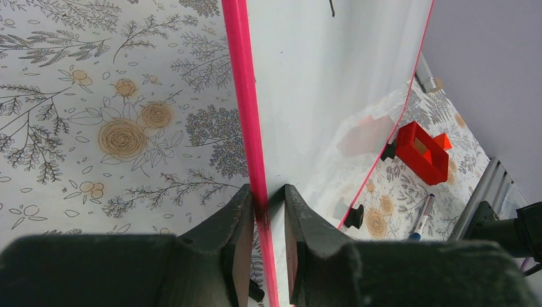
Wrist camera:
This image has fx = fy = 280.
Input: What's the horizontal offset of the marker located at (427, 206) from the tool tip in this view?
[1] 25.8 cm to the right
[2] 25.8 cm to the left
Output: 1
Input: How far to go forward till I'm level with the marker located at (427, 206)?
[1] 14.5 cm
[2] 31.4 cm
[3] 6.6 cm
[4] 3.1 cm
Output: 1
